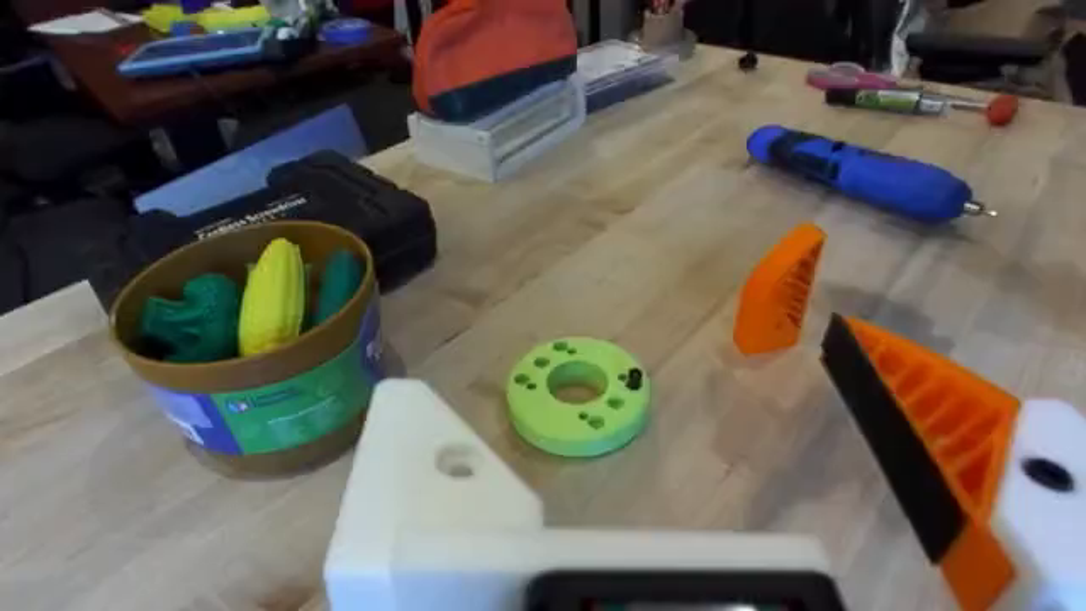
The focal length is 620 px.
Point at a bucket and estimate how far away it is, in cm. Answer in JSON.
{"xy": [265, 408], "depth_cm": 31.8}
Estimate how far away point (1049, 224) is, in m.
0.528
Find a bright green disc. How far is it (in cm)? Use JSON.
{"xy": [586, 423], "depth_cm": 35.6}
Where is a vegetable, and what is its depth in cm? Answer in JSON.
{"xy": [274, 299], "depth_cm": 34.1}
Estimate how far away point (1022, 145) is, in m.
0.648
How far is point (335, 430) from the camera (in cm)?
35.4
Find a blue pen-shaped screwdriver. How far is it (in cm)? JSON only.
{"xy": [903, 185], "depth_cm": 52.4}
